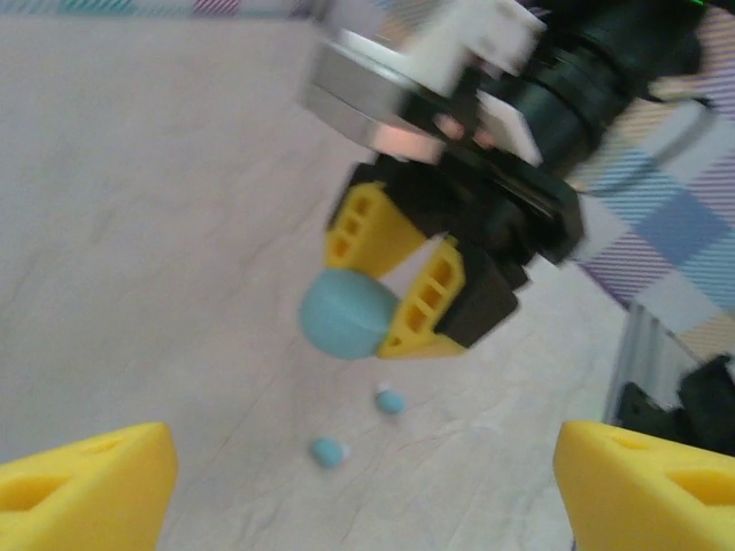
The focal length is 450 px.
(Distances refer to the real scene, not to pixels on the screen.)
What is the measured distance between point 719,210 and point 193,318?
0.686m

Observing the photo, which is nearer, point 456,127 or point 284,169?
point 456,127

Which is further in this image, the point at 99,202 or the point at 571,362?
the point at 571,362

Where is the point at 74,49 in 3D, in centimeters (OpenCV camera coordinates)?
(-28.6, -22.7, 44.5)

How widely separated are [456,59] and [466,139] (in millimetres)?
28

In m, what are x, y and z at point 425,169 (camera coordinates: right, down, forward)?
(0.030, -0.049, 0.207)

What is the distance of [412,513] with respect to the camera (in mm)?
320

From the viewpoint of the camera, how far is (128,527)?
0.076m

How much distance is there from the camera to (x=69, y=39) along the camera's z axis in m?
0.452

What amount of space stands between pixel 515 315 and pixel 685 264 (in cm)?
33.1

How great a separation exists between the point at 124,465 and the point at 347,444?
27.1 centimetres

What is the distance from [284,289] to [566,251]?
253mm

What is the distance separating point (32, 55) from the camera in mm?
414

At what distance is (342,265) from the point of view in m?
0.219

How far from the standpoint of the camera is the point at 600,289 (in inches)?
26.63

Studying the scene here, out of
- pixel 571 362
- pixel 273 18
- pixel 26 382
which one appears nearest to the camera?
pixel 26 382

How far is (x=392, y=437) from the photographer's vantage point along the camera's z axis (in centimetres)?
35.0

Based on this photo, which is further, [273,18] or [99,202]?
[273,18]

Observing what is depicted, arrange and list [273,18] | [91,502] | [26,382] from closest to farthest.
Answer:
[91,502], [26,382], [273,18]

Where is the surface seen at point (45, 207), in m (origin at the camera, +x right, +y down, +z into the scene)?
(-0.232, -0.051, 0.328)

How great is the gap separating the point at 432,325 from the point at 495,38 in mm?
105

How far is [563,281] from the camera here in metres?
0.635

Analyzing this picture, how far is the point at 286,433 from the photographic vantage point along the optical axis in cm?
31.1
